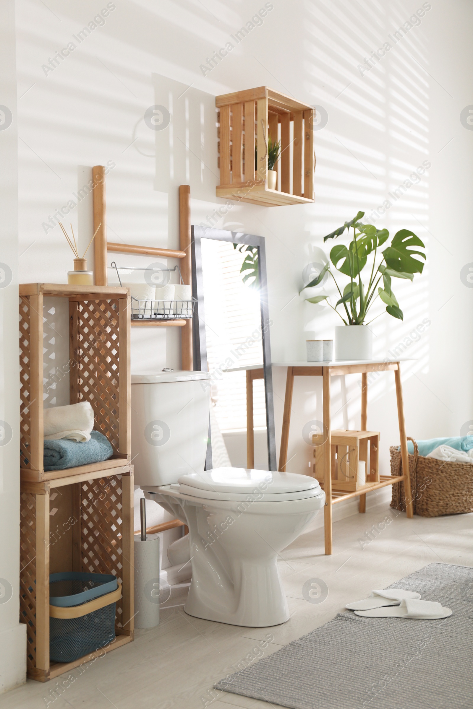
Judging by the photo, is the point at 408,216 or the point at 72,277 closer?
the point at 72,277

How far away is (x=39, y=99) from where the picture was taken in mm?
2098

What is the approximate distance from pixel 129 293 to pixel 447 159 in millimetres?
3615

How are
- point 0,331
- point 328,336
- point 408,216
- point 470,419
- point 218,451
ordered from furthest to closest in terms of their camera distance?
point 470,419, point 408,216, point 328,336, point 218,451, point 0,331

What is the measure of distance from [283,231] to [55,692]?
220 cm

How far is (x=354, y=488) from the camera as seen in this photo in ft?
10.8

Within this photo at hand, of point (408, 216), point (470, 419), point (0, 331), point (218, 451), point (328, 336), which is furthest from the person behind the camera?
point (470, 419)

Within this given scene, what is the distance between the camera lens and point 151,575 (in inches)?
86.9

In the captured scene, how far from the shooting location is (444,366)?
191 inches

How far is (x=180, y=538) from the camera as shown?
8.45 feet

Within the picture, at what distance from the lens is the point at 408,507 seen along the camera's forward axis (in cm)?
361

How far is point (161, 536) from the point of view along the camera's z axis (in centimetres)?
253

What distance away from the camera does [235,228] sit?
295cm

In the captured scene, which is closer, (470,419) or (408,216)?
(408,216)

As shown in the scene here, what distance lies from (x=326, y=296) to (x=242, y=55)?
3.78 feet

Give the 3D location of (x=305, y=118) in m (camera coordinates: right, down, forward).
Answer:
(0.31, -1.05, 3.05)

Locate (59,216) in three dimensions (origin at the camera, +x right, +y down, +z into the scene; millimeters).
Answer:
(-558, -434, 2162)

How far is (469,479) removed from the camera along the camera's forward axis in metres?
3.64

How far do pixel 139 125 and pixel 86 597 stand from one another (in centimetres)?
160

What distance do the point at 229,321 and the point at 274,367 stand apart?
47cm

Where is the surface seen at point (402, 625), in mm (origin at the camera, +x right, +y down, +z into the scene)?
(522, 850, 2152)

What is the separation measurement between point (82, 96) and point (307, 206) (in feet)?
4.80

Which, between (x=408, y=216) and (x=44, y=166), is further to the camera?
(x=408, y=216)
